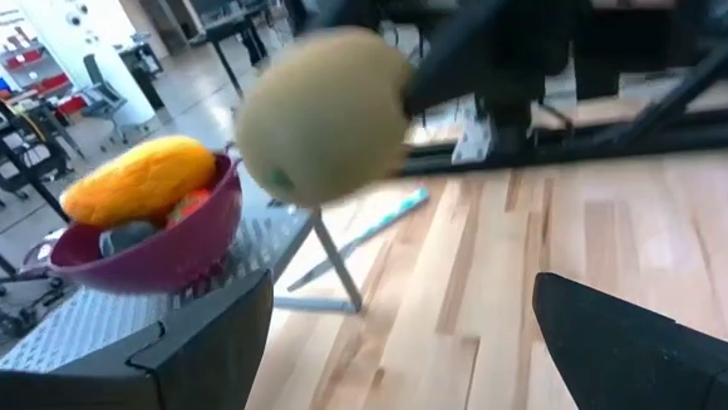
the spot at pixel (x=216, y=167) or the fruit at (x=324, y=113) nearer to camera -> The fruit at (x=324, y=113).
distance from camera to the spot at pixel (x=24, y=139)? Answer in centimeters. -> 285.8 cm.
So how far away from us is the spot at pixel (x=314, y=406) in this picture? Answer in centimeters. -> 35.7 cm.
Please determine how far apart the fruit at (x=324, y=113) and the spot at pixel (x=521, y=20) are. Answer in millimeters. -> 90 mm.
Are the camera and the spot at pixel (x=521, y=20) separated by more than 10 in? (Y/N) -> N.
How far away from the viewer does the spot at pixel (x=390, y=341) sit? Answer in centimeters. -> 38.8 cm.
